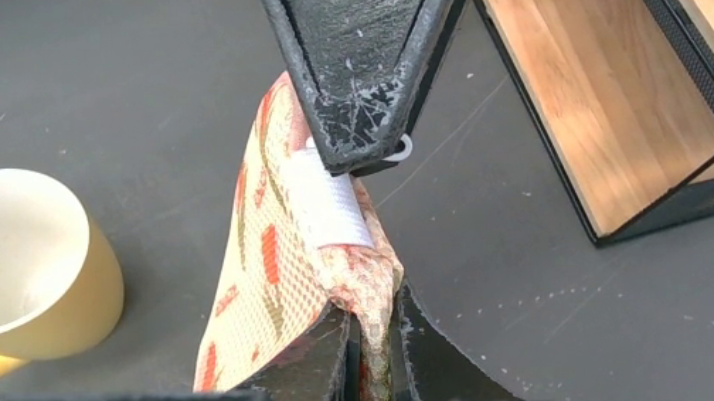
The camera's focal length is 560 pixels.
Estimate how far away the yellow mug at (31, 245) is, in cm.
28.3
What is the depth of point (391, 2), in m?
0.10
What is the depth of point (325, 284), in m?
0.11
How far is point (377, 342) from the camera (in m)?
0.10
